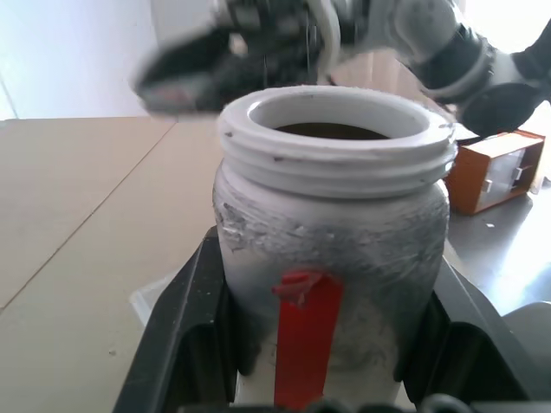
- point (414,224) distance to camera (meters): 0.056
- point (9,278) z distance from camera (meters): 0.299
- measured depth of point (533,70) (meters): 0.275
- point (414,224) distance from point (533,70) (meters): 0.311
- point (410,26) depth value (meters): 0.245
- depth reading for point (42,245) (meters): 0.339
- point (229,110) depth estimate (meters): 0.061
